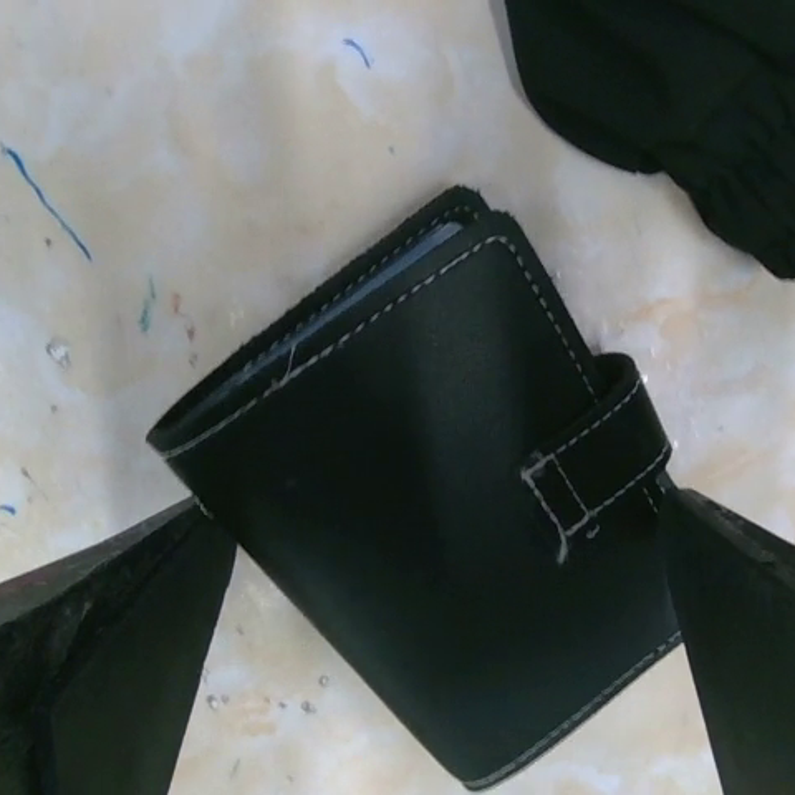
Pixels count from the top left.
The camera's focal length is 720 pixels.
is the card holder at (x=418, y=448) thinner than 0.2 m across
Yes
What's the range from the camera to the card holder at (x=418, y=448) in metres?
The depth is 0.128 m.
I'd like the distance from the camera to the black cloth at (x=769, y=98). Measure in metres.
Roughly 0.126 m.
